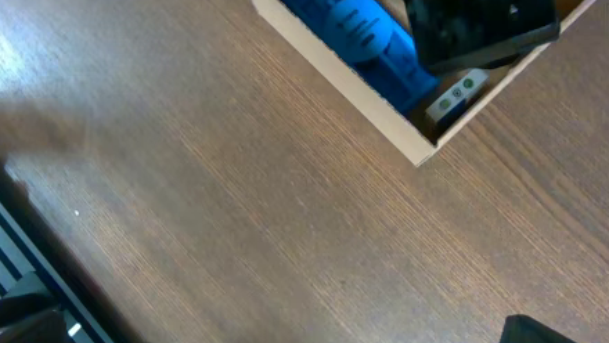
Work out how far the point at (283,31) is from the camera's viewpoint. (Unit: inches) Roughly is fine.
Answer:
15 inches.
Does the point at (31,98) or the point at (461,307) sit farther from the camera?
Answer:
The point at (31,98).
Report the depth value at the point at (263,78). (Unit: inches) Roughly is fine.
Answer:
15 inches.
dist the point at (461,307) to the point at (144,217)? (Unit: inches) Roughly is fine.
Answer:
11 inches.
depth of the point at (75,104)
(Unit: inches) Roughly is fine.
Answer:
16 inches.
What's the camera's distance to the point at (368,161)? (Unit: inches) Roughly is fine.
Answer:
15 inches.
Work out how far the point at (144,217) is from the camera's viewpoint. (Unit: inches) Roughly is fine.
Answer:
15 inches.
